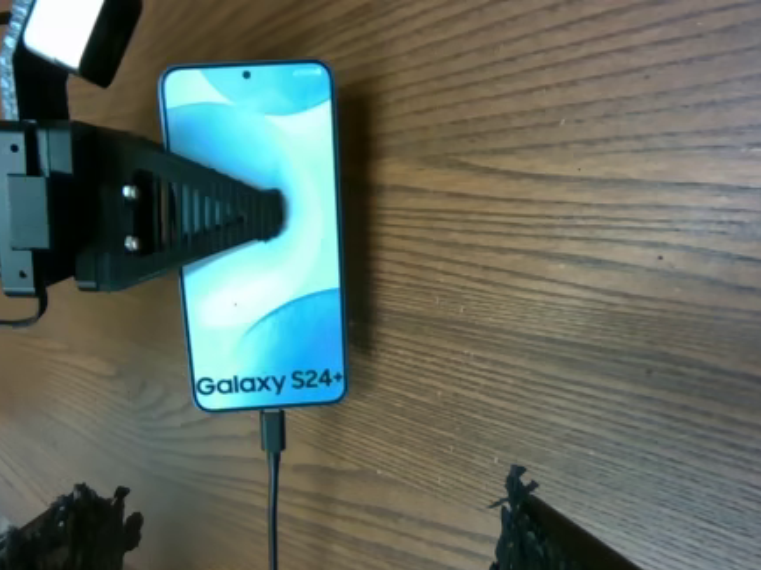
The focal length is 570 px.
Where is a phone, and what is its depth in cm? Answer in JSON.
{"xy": [248, 113], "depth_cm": 24.4}
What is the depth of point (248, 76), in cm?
24.1
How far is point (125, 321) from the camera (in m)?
0.460
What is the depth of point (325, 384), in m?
0.270
